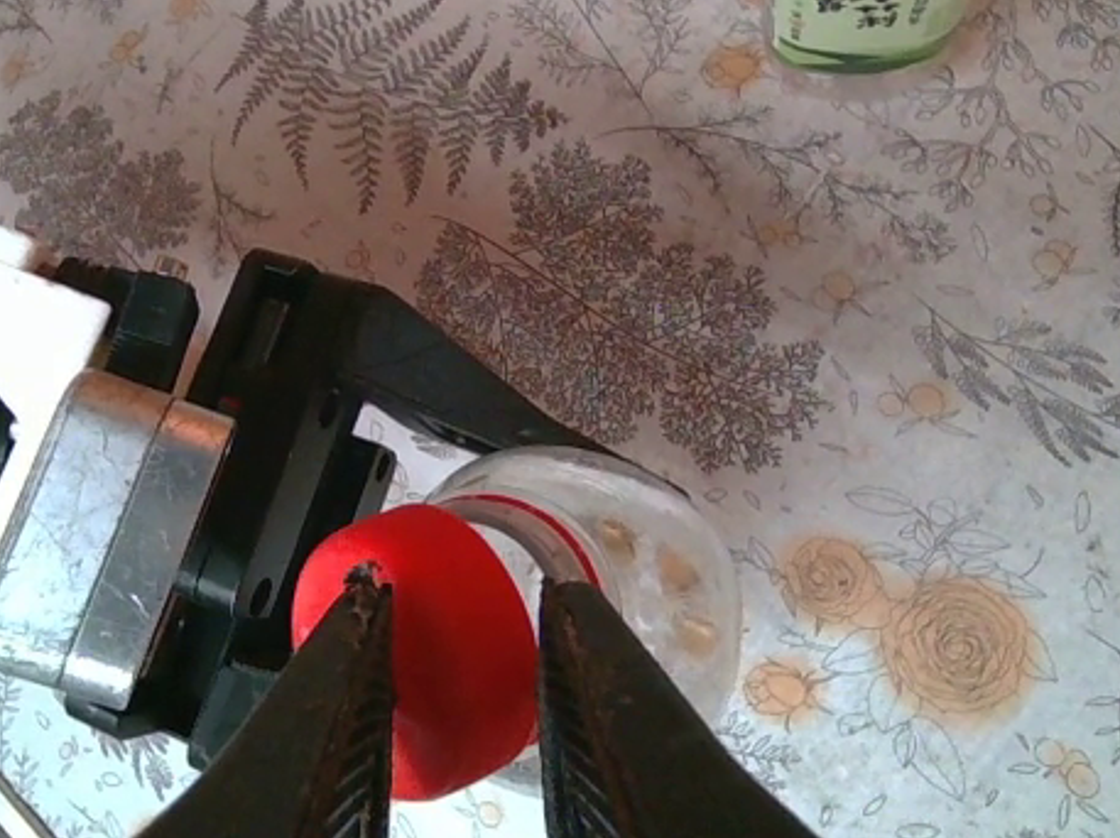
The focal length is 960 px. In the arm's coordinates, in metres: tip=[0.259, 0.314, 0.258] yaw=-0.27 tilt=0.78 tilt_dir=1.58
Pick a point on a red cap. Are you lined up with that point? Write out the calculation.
Red cap: at (442, 675)
Where the gripper would land if it went straight down: (478, 630)
Offset right in the picture ~ -0.003 m
Offset up in the picture ~ -0.004 m
Picture right, in the arm's axes = (cos(yaw), sin(yaw)) = (cos(-0.27), sin(-0.27)) = (0.964, -0.267)
Picture up, in the arm's axes = (-sin(yaw), cos(yaw)) = (0.267, 0.964)
Move = offset right * picture right + offset up * picture up = -0.003 * (0.964, -0.267) + (-0.004) * (0.267, 0.964) = (-0.004, -0.003) m
Goal = tip + move = (0.259, 0.314) + (-0.004, -0.003) = (0.255, 0.311) m
Distance to move = sqrt((-0.004)**2 + (-0.003)**2) = 0.005 m
Lined up (within 0.02 m)? 0.005 < 0.02, so yes
